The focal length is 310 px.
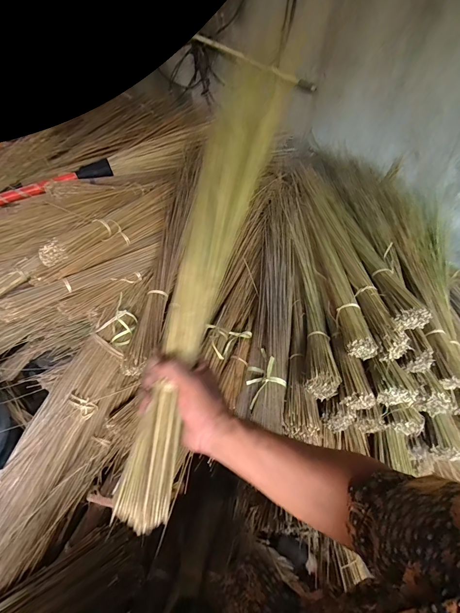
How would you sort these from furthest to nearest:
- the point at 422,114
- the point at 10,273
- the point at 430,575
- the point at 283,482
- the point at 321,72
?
1. the point at 321,72
2. the point at 422,114
3. the point at 10,273
4. the point at 283,482
5. the point at 430,575

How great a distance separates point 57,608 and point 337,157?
1.495 m

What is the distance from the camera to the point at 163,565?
0.539 meters

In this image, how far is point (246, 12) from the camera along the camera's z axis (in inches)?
49.05

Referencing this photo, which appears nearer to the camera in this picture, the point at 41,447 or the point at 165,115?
the point at 41,447

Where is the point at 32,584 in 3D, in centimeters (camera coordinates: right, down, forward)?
(-31.9, 44.9, 49.7)

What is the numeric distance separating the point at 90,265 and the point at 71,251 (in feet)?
0.166

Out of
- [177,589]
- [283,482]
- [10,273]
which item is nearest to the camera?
[283,482]

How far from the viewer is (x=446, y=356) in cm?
67.3

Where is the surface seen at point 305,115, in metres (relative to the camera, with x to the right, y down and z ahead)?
(0.300, -0.753, 1.215)

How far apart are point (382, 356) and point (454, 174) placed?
30.78 inches

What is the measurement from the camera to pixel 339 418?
1.879 ft

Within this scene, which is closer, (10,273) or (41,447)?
(41,447)

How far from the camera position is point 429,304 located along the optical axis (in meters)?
0.782

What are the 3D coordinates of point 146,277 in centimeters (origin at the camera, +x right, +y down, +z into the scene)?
(-20.4, -7.2, 75.6)

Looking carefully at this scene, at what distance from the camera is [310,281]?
78.8cm

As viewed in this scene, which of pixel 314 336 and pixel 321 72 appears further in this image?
pixel 321 72

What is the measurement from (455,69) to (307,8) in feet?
1.910

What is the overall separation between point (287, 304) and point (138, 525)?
544mm

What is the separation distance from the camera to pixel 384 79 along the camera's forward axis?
1.026 m

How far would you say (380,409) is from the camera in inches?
25.02

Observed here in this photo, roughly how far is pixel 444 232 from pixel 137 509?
112.1cm

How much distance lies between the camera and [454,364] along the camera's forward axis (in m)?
0.663
